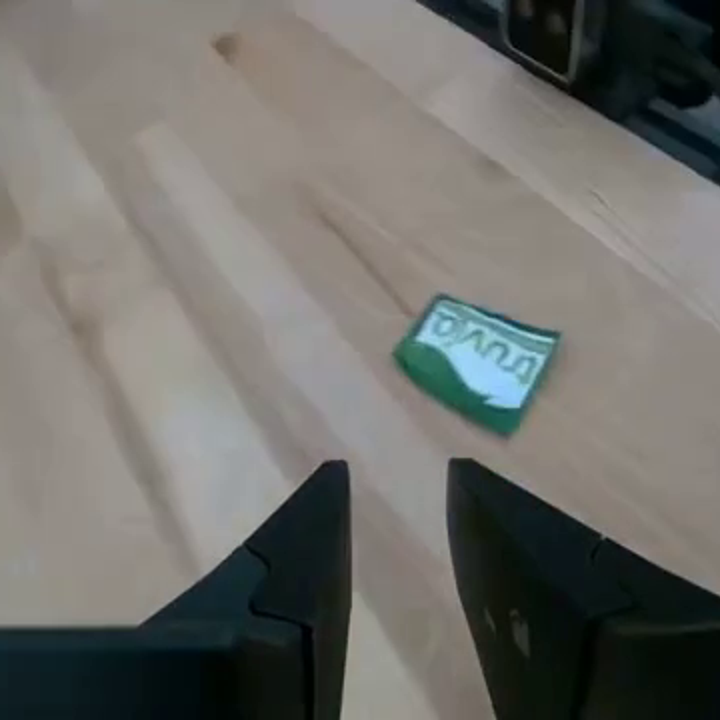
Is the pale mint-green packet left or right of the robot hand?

right

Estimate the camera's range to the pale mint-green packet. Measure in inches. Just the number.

8.8

